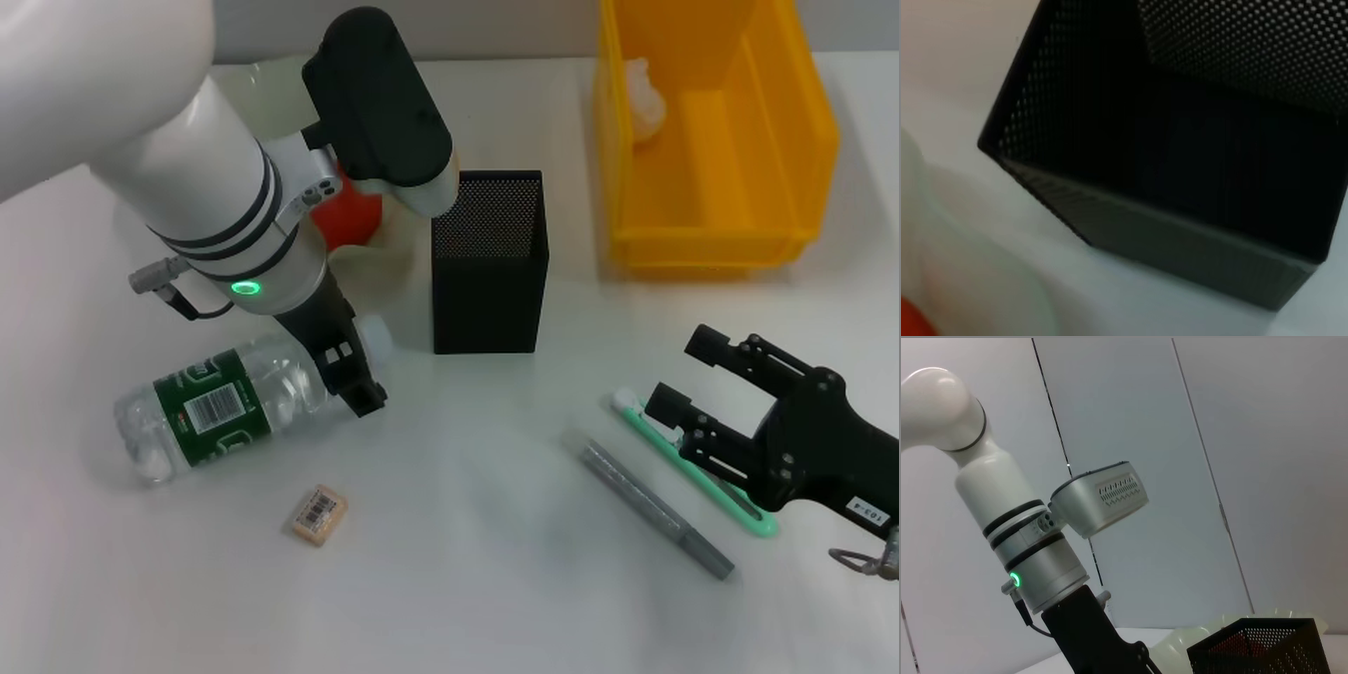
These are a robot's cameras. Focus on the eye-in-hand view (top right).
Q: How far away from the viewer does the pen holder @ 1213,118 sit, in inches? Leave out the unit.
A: 9.7
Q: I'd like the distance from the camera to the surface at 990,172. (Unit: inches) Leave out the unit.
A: 10.0
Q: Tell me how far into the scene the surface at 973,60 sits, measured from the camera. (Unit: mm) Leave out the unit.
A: 270
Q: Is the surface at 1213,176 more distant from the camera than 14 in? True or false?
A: False.
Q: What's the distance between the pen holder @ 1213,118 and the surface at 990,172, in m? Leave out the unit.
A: 0.085
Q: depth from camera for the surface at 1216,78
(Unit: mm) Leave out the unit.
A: 245
